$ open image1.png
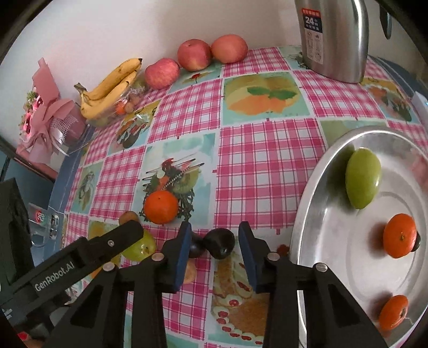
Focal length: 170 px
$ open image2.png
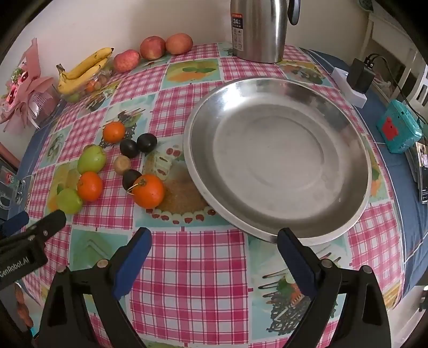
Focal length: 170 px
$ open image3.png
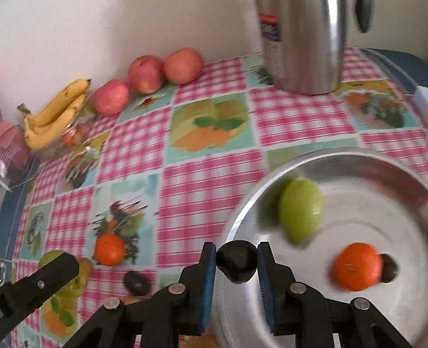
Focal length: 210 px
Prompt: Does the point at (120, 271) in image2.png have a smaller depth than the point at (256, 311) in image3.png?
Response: yes

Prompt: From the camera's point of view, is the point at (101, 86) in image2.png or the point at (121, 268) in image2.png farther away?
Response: the point at (101, 86) in image2.png

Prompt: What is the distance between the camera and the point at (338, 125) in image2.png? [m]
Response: 0.176 m

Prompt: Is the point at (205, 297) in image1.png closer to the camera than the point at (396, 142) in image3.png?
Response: yes

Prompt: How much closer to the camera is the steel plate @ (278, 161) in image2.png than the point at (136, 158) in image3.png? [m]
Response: 0.108 m

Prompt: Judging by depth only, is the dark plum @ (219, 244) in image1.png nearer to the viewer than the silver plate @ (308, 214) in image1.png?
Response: no

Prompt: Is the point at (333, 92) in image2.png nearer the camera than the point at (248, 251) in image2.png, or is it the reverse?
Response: the point at (248, 251) in image2.png

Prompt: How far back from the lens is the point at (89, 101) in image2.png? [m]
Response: 0.300 m

